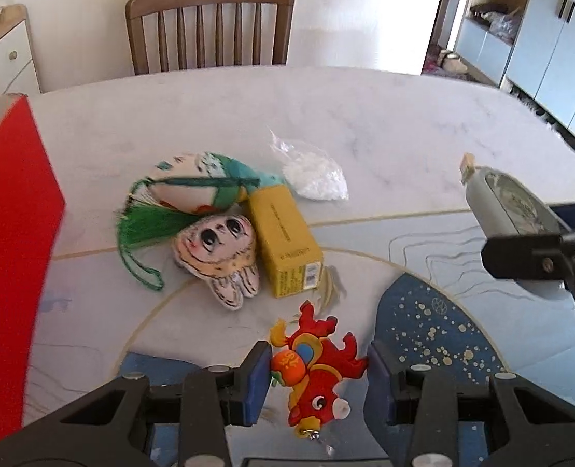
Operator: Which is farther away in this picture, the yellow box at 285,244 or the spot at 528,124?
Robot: Probably the spot at 528,124.
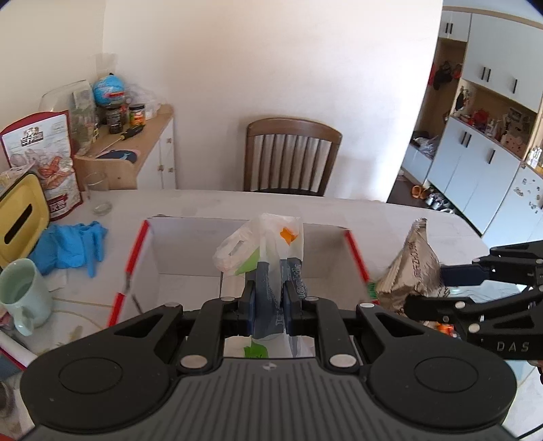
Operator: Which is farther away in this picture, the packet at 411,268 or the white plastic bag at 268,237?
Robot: Probably the packet.
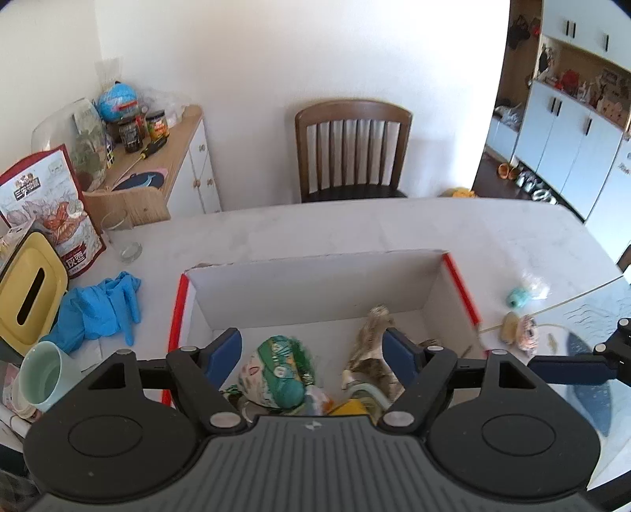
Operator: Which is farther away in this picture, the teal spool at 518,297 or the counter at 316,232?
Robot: Probably the counter.
